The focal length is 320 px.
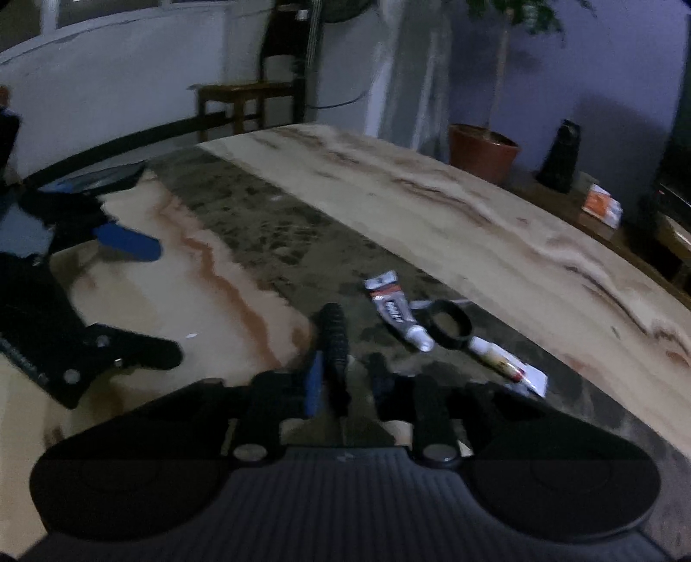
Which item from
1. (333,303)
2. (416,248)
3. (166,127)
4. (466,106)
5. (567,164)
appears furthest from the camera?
(166,127)

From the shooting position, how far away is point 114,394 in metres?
0.14

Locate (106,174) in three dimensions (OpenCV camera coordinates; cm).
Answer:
(-34.9, -15.7, 35.4)

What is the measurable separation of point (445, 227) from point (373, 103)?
3.122ft

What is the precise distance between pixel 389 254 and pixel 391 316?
0.242 ft

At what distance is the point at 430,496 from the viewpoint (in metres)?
0.04

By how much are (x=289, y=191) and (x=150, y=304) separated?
0.654 feet

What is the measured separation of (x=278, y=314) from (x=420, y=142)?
3.500ft

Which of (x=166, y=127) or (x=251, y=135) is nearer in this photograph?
(x=251, y=135)

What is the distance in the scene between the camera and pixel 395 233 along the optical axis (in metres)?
0.29

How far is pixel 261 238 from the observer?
0.26 metres

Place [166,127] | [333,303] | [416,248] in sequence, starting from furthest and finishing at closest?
[166,127], [416,248], [333,303]

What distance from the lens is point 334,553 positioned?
3.3 cm

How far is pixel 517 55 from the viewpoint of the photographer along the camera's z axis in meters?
0.93

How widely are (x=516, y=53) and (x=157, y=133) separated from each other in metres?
2.24

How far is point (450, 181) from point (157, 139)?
7.462ft

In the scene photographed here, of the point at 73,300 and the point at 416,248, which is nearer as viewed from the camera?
the point at 73,300

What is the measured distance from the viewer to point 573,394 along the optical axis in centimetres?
16.5

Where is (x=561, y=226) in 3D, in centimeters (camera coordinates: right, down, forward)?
(29.1, -7.5, 36.3)

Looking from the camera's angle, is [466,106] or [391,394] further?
[466,106]

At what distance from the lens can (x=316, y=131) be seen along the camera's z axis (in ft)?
1.83

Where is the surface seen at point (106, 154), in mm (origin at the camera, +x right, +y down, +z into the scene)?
(-1648, -874, 1636)

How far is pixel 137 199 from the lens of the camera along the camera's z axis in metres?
0.31
